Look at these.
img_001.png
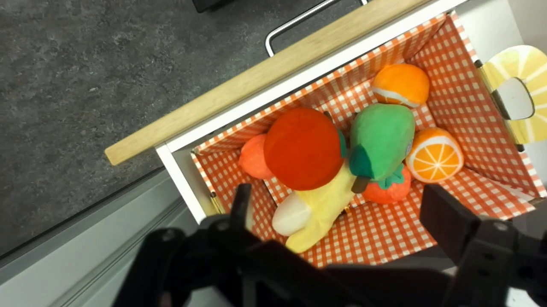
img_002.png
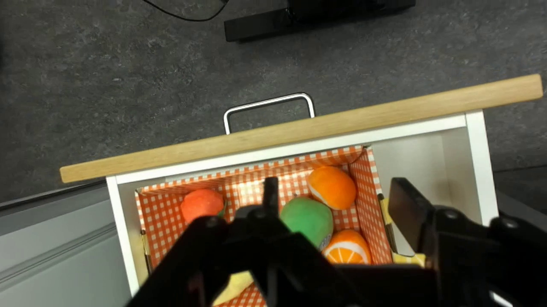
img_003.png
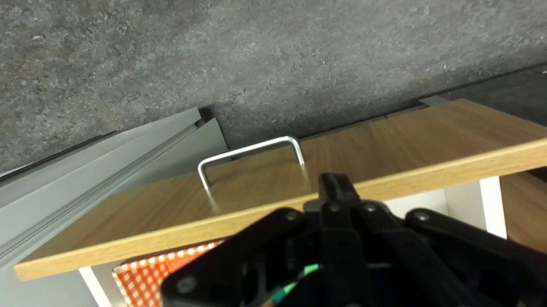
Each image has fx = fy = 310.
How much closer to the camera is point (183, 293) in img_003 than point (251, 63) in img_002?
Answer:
1087 mm
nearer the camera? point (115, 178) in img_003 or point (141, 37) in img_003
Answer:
Point (115, 178) in img_003
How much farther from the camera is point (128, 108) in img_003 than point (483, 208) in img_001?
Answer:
881 mm
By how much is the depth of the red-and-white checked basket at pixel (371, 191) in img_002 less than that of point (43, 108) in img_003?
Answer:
916 mm
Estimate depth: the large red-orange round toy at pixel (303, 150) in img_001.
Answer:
289 mm
